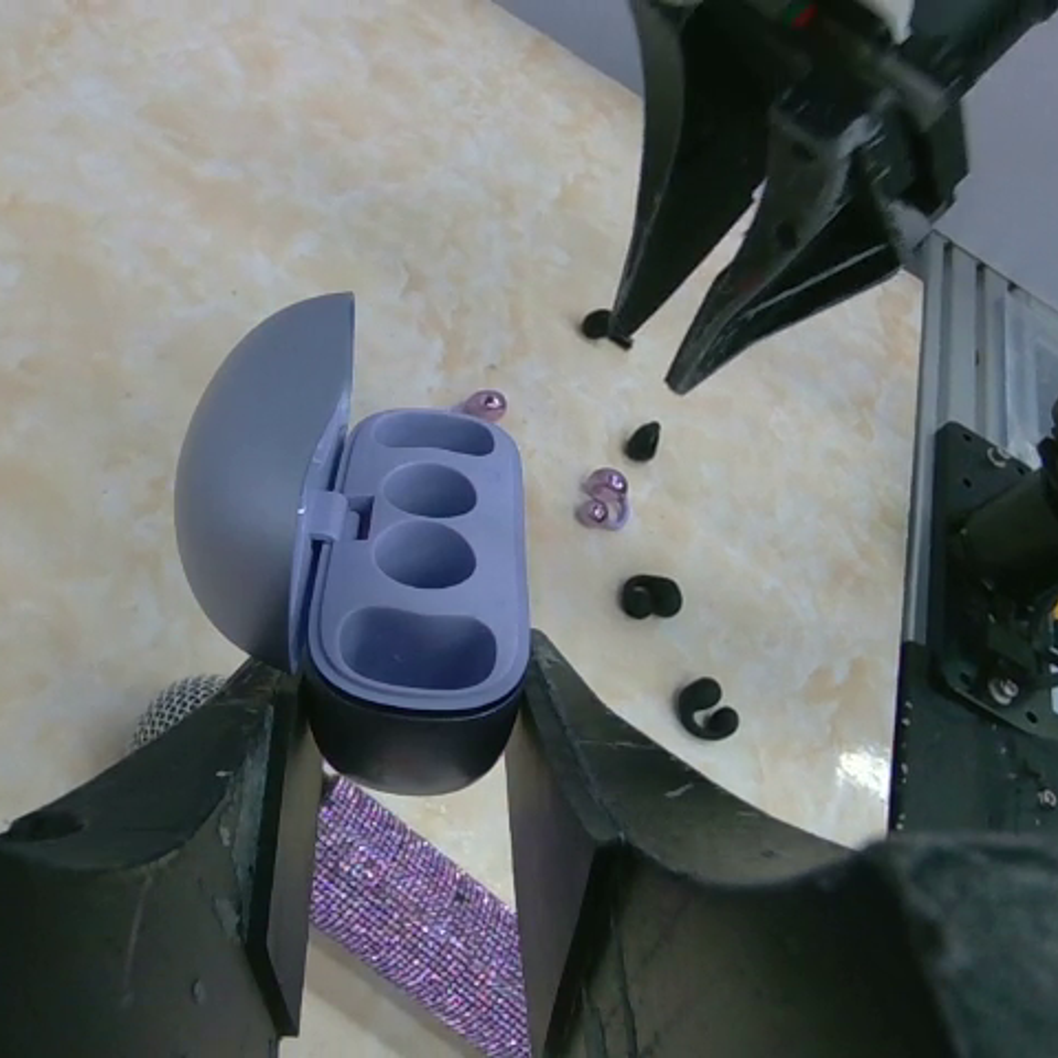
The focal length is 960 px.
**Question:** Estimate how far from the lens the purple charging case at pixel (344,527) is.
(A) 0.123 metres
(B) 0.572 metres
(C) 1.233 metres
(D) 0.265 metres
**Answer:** A

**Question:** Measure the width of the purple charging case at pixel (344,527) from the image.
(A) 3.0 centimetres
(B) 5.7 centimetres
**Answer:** B

